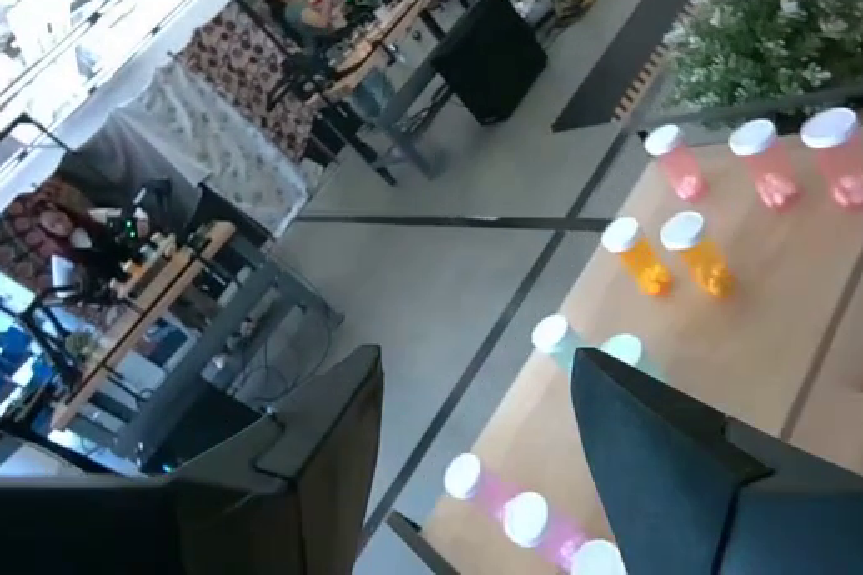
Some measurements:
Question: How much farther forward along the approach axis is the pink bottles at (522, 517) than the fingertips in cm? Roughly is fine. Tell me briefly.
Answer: Approx. 13 cm.

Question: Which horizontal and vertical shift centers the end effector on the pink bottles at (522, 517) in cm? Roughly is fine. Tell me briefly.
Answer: Roughly 3 cm right and 16 cm down.

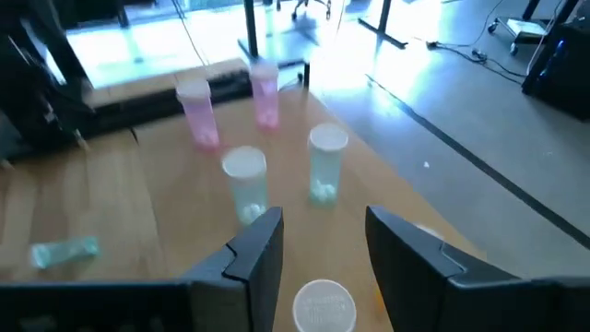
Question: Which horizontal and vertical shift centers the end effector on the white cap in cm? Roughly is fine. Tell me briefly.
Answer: Roughly 0 cm left and 4 cm down.

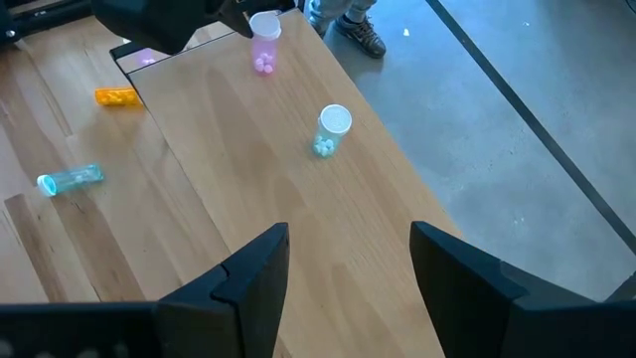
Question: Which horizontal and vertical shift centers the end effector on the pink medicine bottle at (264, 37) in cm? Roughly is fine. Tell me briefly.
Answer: Roughly 6 cm left and 7 cm up.

